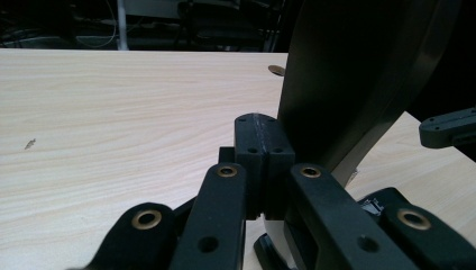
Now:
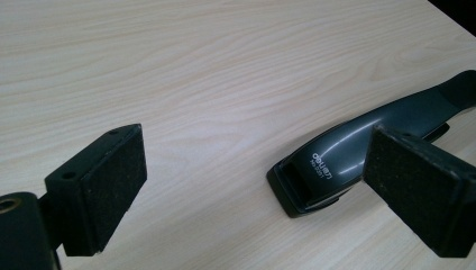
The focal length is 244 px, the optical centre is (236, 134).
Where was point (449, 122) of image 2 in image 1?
hidden
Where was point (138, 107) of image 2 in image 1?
[150, 177]
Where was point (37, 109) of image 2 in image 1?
[70, 172]
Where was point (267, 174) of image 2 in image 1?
[254, 246]
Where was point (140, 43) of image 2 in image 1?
[159, 125]
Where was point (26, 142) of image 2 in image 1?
[55, 199]
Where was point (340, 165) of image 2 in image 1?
hidden
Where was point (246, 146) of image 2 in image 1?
hidden
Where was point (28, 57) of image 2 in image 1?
[71, 131]
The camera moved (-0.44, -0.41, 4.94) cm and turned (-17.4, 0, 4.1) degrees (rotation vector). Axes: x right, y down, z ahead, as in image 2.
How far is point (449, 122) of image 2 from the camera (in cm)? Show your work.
Match in image 1: hidden, so can't triangulate
Depth ≈ 30.4 cm
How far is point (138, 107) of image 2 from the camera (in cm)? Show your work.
Match in image 1: (150, 177)
Lens distortion: small
Without the rotation = (150, 177) rotated by (17.4, 0, -4.1) degrees = (152, 108)
Shift in x = 152 - 138 = 14 px
Pixels from centre = 152 - 236 = -84 px
Depth = (focal length * move right - pixels from centre * move ahead) / shift = (244 * (-0.44) - (-84) * 4.94) / 14 = (-107.36 - (-414.96)) / 14 = 307.6 / 14 = 22.0 cm
